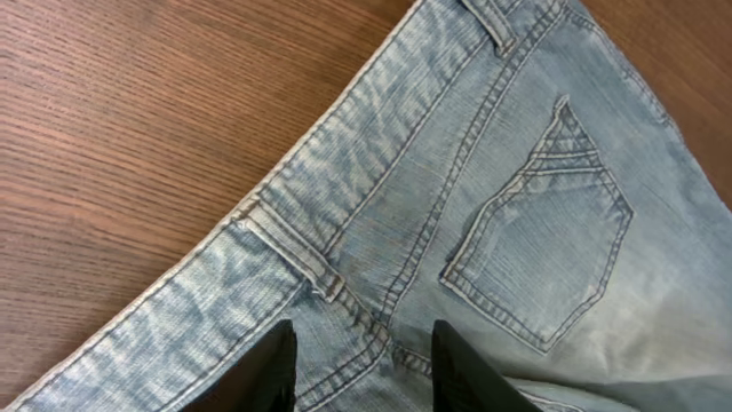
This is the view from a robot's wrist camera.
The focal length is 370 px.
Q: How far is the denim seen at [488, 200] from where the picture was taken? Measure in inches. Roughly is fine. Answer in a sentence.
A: From the look of it, the denim seen at [488, 200] is 9 in from the camera.
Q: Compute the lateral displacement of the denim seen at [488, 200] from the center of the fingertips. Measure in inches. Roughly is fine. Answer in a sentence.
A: The lateral move that lines the hand up with the denim seen at [488, 200] is 3 in to the right.
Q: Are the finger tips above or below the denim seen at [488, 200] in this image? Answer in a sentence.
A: The finger tips appear below the denim seen at [488, 200] in the image.
